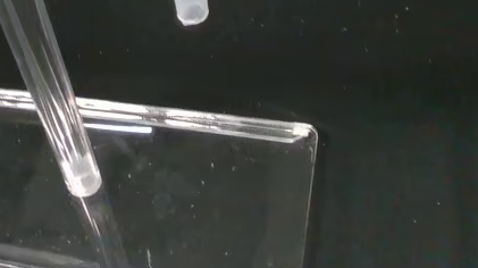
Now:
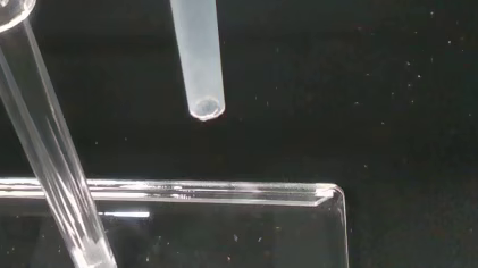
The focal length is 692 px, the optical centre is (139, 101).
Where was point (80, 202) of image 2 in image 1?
[69, 121]
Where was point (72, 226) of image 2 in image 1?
[61, 141]
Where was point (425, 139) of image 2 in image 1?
[403, 88]
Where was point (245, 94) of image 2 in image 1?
[242, 30]
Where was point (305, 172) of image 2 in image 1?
[287, 109]
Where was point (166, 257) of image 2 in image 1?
[147, 175]
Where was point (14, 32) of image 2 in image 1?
out of view
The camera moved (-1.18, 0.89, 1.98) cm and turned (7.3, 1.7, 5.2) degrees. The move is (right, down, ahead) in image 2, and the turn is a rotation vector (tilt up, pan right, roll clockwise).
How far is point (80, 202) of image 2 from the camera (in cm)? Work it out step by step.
Same point in image 1: (69, 121)
Lens distortion: small
Corrected for the turn = (69, 121) rotated by (-7.3, -1.7, -5.2) degrees = (53, 218)
Shift in x = 53 − 80 = -27 px
Pixels from centre = 53 − 139 = -86 px
Depth = (focal length × move right − pixels from centre × move ahead) / shift = (692 × (-1.18) − (-86) × 1.98) / (-27) = (-816.56 − (-170.28)) / (-27) = -646.28 / (-27) = 23.9 cm
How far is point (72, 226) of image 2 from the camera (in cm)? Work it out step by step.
Same point in image 1: (61, 141)
Lens distortion: small
Corrected for the turn = (61, 141) rotated by (-7.3, -1.7, -5.2) degrees = (47, 239)
Shift in x = 47 − 72 = -25 px
Pixels from centre = 47 − 139 = -92 px
Depth = (focal length × move right − pixels from centre × move ahead) / shift = (692 × (-1.18) − (-92) × 1.98) / (-25) = (-816.56 − (-182.16)) / (-25) = -634.4 / (-25) = 25.4 cm
